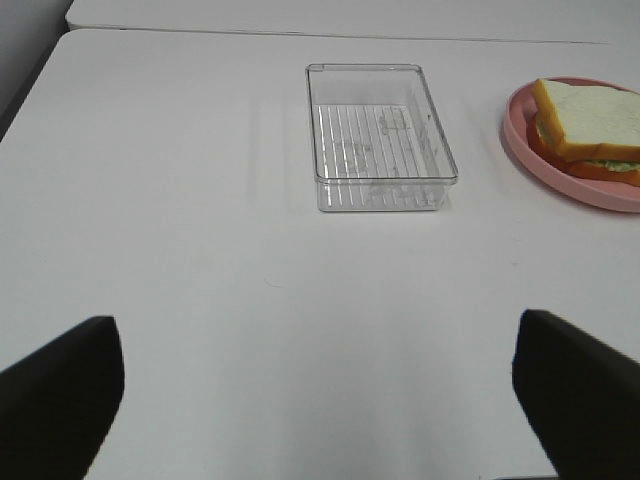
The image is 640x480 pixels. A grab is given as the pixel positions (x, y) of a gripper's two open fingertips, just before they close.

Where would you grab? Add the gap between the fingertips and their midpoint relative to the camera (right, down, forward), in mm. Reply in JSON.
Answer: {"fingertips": [[291, 164], [337, 163]], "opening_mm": 47, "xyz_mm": [-4, -55, 504]}

